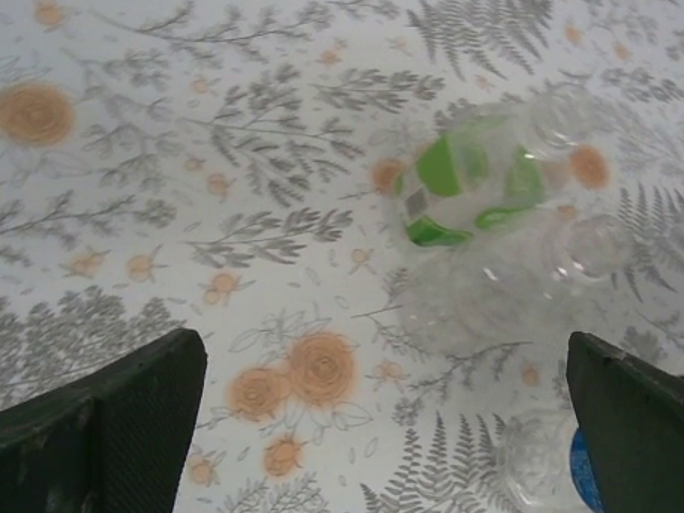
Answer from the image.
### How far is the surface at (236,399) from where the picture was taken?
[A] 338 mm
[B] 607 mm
A

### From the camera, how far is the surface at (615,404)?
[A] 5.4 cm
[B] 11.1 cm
B

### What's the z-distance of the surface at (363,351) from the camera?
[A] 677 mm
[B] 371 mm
B

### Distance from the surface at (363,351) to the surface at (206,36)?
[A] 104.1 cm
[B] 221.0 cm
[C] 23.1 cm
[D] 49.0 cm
C

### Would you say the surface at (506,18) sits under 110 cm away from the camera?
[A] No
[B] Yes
B

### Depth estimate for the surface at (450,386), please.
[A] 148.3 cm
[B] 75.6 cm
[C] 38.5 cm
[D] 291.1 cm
C

